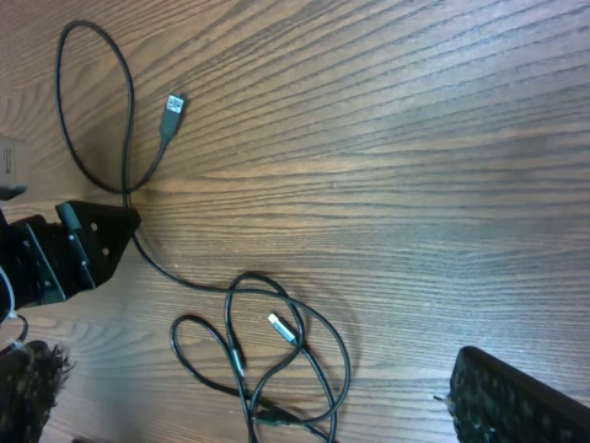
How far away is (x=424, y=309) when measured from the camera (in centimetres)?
28.9

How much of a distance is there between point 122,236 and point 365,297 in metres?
0.204

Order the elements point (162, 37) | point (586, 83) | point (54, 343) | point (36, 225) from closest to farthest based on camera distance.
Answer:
point (586, 83)
point (36, 225)
point (162, 37)
point (54, 343)

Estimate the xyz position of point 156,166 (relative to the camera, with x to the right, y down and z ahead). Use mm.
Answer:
(-127, -50, 357)

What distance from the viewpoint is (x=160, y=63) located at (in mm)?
324

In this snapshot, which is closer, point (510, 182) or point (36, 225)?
point (510, 182)

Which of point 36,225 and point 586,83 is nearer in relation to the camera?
point 586,83

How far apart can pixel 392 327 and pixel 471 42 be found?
0.195 meters

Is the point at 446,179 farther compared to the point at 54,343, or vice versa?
the point at 54,343

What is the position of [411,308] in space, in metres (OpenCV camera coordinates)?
(0.082, 0.062, 0.293)

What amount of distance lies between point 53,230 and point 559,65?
1.094 ft

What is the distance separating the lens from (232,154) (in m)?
0.319

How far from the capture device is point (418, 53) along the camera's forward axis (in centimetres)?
24.5

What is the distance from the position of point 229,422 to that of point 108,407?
207 mm

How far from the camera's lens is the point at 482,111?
240 millimetres

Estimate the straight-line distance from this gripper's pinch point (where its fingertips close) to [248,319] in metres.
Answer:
0.274

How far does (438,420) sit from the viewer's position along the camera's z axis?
1.012ft

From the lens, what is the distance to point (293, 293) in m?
0.332

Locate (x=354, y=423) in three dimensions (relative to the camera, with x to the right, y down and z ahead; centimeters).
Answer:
(5.0, 17.1, 34.3)

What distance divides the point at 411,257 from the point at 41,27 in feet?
1.334

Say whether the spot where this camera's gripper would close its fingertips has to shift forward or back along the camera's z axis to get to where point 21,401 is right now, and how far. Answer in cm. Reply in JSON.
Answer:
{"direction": "back", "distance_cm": 2.0}

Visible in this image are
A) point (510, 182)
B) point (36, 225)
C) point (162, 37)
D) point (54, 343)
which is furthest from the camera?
point (54, 343)

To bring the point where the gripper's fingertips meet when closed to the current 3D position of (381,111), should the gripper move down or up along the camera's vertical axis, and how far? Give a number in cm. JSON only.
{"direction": "up", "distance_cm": 10.6}

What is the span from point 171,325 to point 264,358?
109mm

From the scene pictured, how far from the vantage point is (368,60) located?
0.847 feet

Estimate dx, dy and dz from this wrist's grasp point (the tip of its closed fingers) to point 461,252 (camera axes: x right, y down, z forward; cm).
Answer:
(11.5, -1.4, 17.3)

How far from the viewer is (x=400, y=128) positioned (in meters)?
0.262
